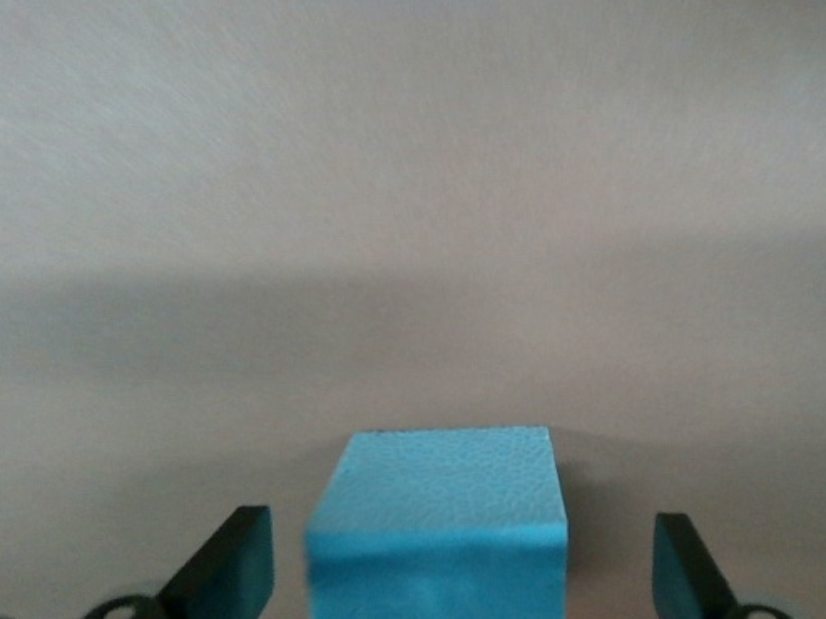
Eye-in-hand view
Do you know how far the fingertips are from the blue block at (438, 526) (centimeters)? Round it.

~3 cm

